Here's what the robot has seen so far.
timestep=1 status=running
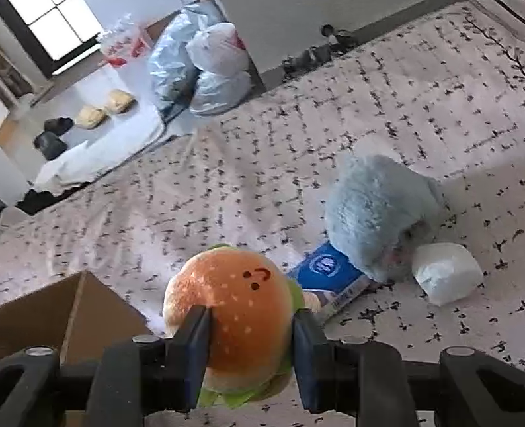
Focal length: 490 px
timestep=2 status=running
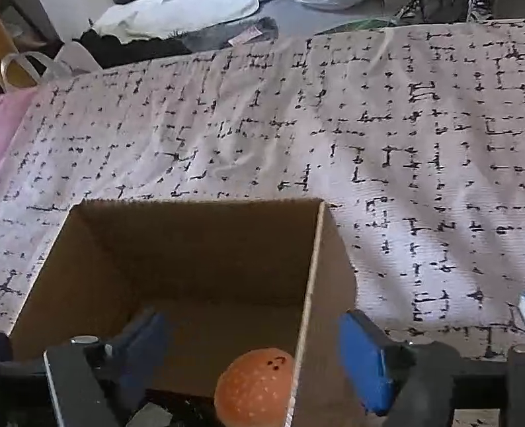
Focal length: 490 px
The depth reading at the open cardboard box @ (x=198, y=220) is 0.27 m.
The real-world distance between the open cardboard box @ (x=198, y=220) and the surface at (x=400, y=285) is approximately 0.14 m.
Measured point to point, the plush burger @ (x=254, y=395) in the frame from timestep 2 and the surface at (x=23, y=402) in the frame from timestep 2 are 0.17 m apart.
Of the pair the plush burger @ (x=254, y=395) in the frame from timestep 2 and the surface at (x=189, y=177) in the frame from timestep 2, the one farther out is the surface at (x=189, y=177) in the frame from timestep 2.
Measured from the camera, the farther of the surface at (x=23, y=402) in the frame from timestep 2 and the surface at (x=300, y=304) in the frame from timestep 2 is the surface at (x=300, y=304) in the frame from timestep 2.
